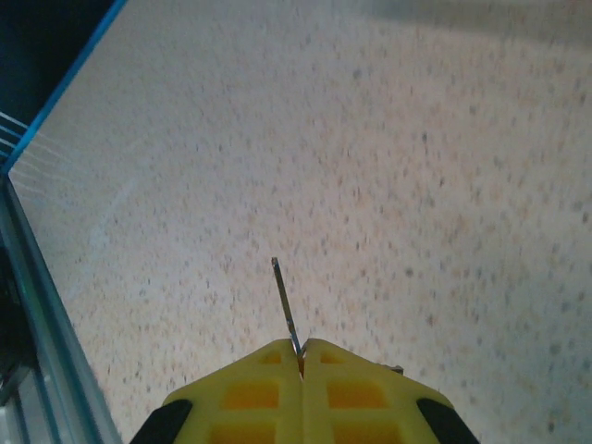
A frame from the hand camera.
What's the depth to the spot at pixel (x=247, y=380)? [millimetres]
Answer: Roughly 72 mm from the viewpoint.
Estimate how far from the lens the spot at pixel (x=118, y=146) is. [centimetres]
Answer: I'd say 37.0 cm.
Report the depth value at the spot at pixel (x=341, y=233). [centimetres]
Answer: It's roughly 20.0 cm from the lens.
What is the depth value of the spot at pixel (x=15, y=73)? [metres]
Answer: It's about 0.538 m away.
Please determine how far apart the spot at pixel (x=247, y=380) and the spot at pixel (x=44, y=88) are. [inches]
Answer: The distance is about 26.7 in.
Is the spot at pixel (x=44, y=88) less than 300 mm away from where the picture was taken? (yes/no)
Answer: No
